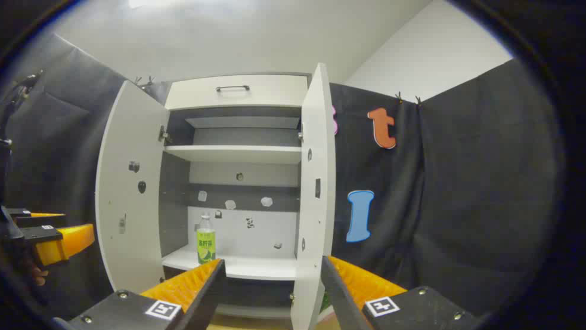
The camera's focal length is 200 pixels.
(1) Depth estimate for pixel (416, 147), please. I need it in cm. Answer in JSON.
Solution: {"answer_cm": 101.0}
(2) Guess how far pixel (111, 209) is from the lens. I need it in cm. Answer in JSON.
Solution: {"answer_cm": 26.0}
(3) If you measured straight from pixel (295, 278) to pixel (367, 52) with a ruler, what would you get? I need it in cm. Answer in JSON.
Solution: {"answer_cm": 235.7}
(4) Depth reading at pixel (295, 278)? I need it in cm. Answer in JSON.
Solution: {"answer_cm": 50.4}
